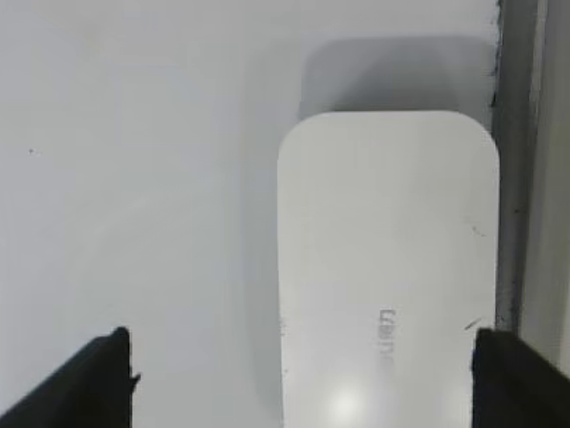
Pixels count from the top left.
What's the straight distance from the surface at (x=404, y=33) over to the eraser at (x=386, y=317)?
The 3D distance between the surface at (x=404, y=33) and the eraser at (x=386, y=317) comes to 0.083 m.
camera to the surface at (x=270, y=124) distance pls
The image puts the surface at (x=270, y=124) at a depth of 0.215 m.
How far does the camera sit from the eraser at (x=386, y=317)?
The range from the camera to the eraser at (x=386, y=317) is 0.194 m.
the surface at (x=375, y=216) further from lens than the surface at (x=52, y=73)
Yes or no?
No
